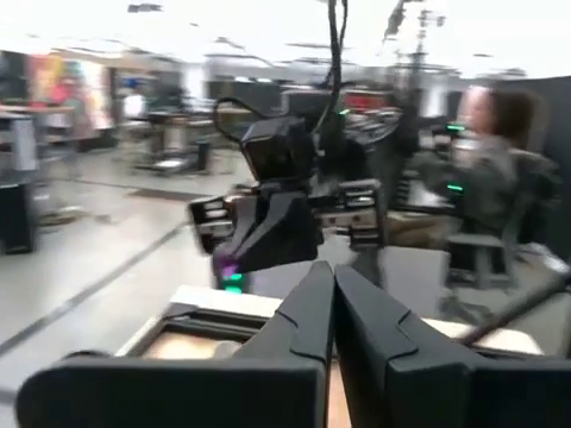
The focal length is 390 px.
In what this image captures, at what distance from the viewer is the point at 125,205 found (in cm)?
455.6

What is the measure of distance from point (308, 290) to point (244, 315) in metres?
0.73

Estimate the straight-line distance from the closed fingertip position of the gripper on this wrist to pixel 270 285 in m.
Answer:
1.58

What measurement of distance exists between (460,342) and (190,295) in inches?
21.81

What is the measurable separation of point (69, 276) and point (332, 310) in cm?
316.7

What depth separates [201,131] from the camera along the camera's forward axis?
5642mm

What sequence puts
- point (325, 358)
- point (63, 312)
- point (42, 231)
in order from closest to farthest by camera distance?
point (325, 358), point (63, 312), point (42, 231)

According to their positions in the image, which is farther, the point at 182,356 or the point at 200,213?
the point at 182,356

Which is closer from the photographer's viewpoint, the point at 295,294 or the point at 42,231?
the point at 295,294

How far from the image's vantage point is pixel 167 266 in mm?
3047

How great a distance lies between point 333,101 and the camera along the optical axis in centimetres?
36.2

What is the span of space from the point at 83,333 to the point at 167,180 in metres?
3.79

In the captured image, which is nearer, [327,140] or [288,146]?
[288,146]

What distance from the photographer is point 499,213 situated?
1885 millimetres

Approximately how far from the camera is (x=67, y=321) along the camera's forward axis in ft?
7.41

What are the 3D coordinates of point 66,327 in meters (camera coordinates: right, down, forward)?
(-1.238, 0.642, 2.205)

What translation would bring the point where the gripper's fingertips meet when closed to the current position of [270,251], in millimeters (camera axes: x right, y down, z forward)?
(-26, 10, 198)

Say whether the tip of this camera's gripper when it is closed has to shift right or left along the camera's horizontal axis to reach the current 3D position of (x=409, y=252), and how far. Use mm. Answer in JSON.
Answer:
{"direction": "right", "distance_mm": 505}

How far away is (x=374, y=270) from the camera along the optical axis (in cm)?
65.0

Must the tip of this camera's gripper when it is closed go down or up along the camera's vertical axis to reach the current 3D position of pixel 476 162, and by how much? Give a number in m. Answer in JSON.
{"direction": "up", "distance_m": 0.270}

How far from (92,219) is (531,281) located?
13.686ft

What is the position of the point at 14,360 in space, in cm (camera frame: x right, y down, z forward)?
(-131.9, 71.7, 190.8)

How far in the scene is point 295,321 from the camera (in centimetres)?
7.0

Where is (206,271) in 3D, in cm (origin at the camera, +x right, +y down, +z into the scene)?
(-61.1, 44.8, 301.4)

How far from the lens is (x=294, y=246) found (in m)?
0.33

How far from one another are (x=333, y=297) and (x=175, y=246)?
3542 mm

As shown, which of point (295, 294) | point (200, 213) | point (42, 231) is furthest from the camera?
point (42, 231)
